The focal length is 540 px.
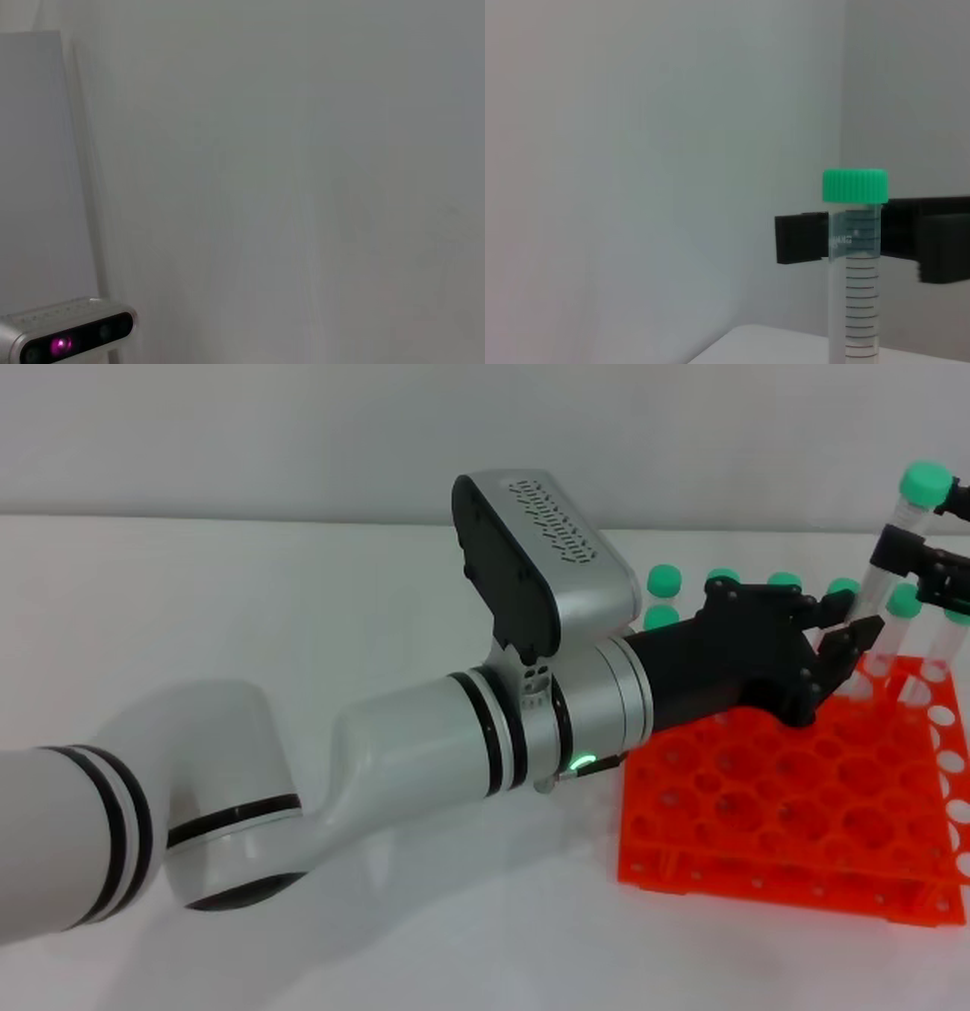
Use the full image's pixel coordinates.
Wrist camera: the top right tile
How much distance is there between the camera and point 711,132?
27.76 inches

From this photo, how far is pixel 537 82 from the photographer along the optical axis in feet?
1.48

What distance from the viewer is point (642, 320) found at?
0.60 m

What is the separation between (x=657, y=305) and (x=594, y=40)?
30.2cm

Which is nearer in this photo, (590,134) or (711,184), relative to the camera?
(590,134)

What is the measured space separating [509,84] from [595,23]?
0.384 ft

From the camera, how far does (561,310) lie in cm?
49.0

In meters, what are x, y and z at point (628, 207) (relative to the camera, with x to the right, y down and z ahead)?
(-0.104, 0.027, 0.565)

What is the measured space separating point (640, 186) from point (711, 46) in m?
0.22

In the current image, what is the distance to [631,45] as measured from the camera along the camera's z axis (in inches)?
21.73

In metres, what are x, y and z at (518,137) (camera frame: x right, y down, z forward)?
(-0.170, -0.036, 0.437)

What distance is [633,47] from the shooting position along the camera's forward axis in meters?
0.56

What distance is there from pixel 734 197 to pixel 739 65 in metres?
0.19

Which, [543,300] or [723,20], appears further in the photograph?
[723,20]

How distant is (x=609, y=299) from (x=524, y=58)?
0.25 metres

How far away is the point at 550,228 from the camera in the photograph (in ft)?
1.56

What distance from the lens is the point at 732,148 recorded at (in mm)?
760

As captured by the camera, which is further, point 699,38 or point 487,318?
point 699,38

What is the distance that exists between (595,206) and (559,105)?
0.10 m

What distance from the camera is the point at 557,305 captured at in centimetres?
48.5

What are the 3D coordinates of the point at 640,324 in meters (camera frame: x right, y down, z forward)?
(-0.096, 0.157, 0.595)
